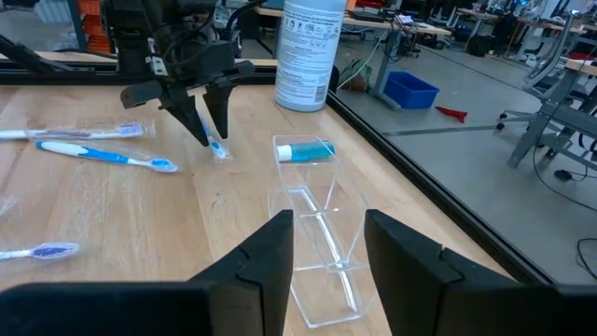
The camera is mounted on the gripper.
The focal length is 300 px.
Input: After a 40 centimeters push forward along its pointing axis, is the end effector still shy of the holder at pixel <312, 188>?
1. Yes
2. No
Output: 2
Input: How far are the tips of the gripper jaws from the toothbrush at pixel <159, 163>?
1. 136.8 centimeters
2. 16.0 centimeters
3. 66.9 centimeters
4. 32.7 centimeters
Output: 4
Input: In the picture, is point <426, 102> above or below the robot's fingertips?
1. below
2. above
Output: 2
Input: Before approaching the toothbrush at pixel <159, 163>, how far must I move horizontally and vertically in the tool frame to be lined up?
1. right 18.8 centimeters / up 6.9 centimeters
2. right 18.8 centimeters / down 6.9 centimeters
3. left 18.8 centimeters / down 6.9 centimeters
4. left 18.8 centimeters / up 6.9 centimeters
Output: 3
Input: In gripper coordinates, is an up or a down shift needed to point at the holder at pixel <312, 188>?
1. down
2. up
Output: 1
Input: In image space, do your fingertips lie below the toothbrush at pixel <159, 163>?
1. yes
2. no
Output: 1
